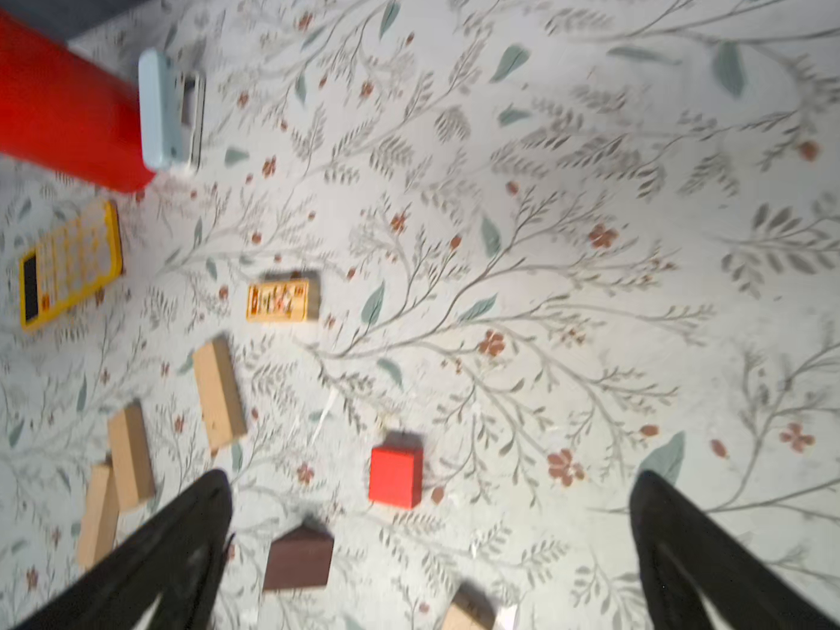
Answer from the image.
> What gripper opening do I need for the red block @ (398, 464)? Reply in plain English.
Close to 3.3 cm.
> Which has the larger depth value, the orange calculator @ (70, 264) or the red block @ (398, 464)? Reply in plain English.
The orange calculator, I'd say.
